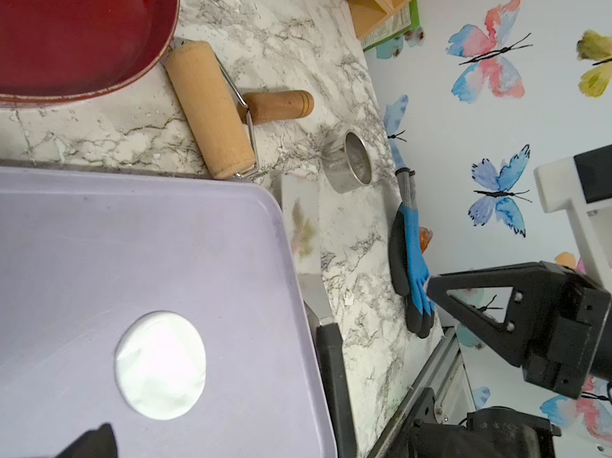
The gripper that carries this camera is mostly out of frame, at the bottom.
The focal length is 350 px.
(1) Which direction and how far sideways to align the fingertips with the wooden roller at (191, 64) (millimetres)? Return JSON. Positive means right.
Solution: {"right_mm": -66}
(2) Which direction and how far sideways to align the fingertips with the dough at (159, 352) (millimetres)? Return JSON. Use signs: + is right.
Solution: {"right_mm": -77}
(3) Along the gripper frame's vertical axis, how far is the wooden roller at (191, 64) from where the gripper points (millimetres)? Return JSON. Use signs: + is down.
Solution: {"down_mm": -84}
